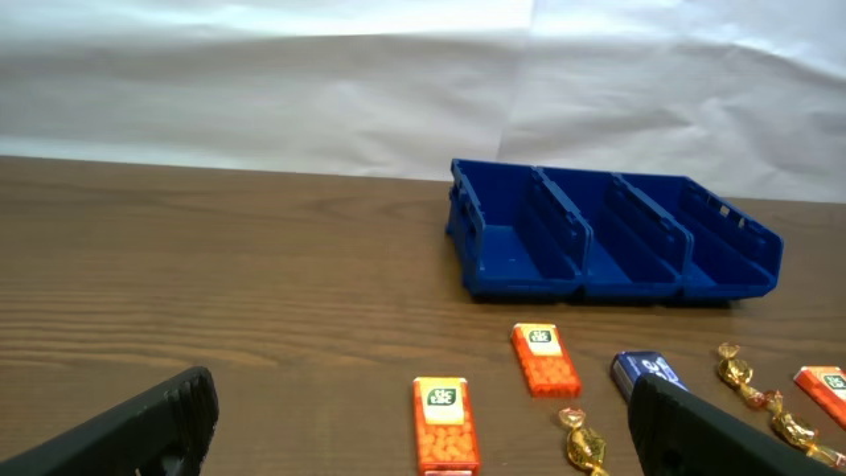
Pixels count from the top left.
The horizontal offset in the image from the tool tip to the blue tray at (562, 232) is twelve centimetres right.
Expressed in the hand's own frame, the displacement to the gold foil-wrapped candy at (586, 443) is ten centimetres right, sixteen centimetres down and twelve centimetres forward.
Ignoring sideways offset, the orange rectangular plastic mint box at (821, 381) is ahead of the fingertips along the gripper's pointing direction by twenty centimetres.
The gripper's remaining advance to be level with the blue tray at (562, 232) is thirty-one centimetres.
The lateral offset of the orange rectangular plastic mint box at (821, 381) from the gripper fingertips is thirty-one centimetres right.
